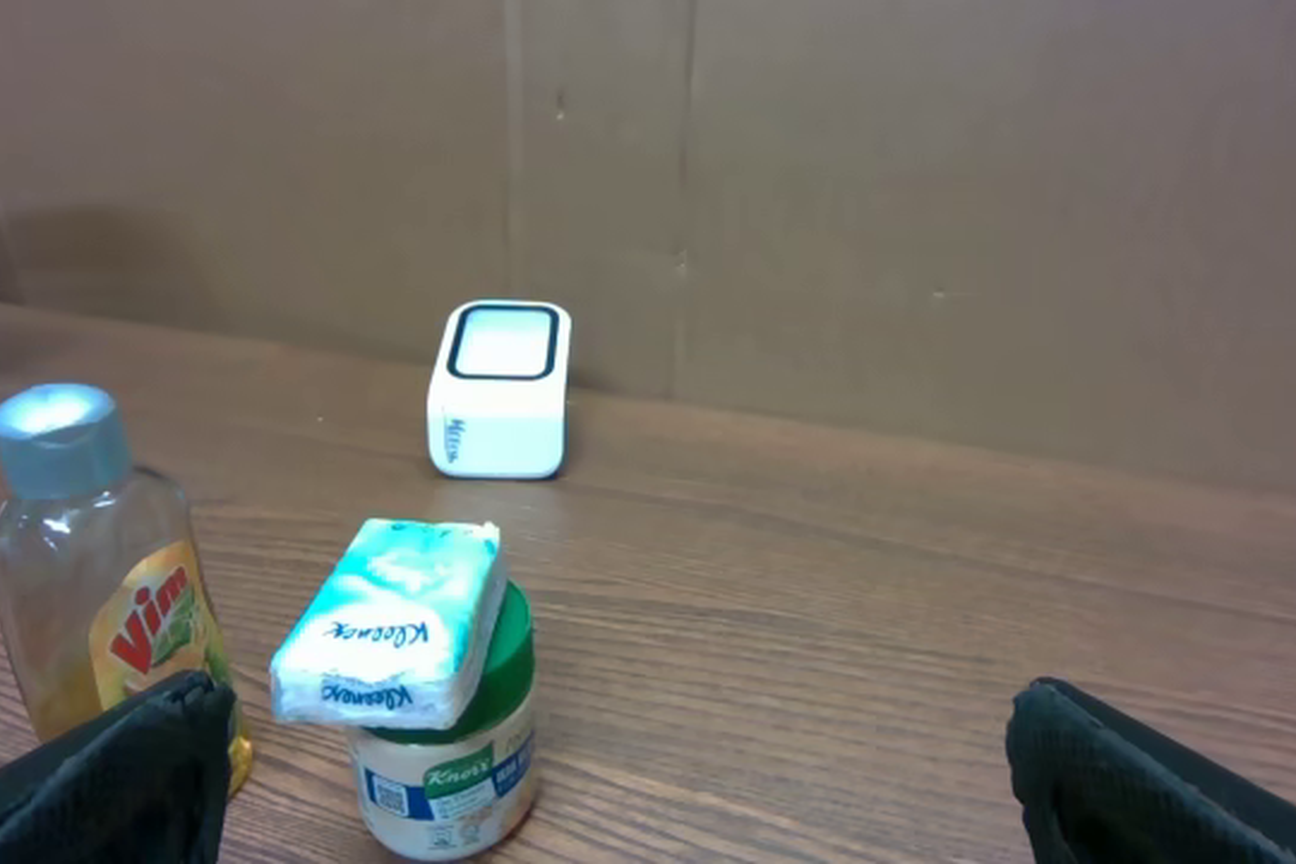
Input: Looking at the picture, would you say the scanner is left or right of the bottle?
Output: right
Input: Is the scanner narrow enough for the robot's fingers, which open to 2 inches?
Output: nope
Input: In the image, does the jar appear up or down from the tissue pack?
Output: down
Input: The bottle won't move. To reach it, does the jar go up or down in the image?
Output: up
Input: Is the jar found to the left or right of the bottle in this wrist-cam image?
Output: right
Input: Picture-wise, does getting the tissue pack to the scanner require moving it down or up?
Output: up
